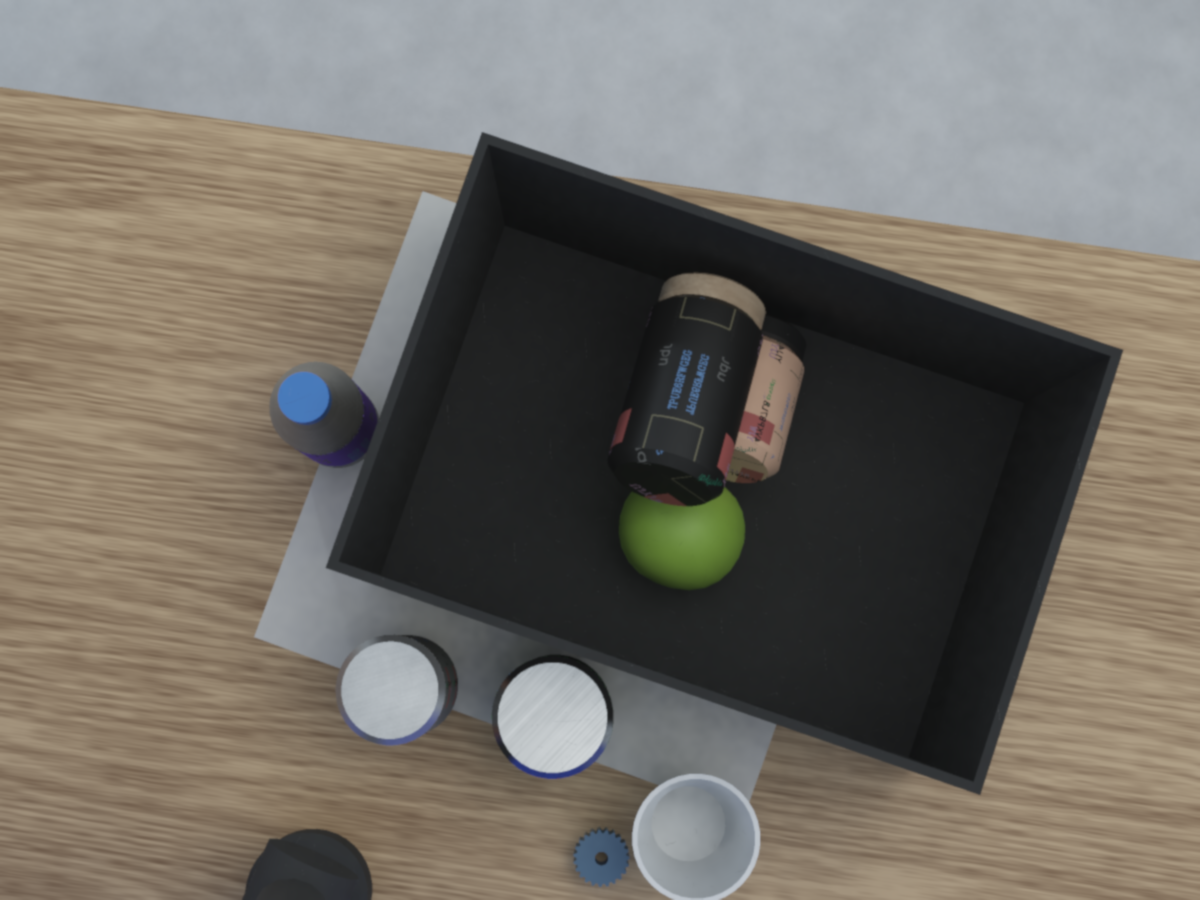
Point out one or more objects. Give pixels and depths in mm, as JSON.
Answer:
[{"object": "jar", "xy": [688, 390], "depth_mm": 1135}, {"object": "cup", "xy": [696, 838], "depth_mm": 1269}]

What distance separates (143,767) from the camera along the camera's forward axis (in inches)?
50.27

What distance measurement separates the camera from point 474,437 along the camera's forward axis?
1295 mm

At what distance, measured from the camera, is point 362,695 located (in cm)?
116.0

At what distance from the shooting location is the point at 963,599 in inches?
50.16

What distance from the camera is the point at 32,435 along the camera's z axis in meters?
1.298

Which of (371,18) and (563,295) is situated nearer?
(563,295)

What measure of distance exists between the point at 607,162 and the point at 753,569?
75.4 cm

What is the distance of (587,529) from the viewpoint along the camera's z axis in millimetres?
1289

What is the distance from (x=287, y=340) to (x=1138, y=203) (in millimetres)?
995

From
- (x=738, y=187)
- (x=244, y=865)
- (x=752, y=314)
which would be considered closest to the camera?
(x=752, y=314)

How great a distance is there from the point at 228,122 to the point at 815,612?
20.34 inches

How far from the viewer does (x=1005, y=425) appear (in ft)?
4.257

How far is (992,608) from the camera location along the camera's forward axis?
1.170 m

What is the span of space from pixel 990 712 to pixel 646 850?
253 millimetres

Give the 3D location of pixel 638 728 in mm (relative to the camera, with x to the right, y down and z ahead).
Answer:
(25, 184, 1280)

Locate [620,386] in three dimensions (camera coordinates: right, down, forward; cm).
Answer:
(1.4, -4.3, 129.9)
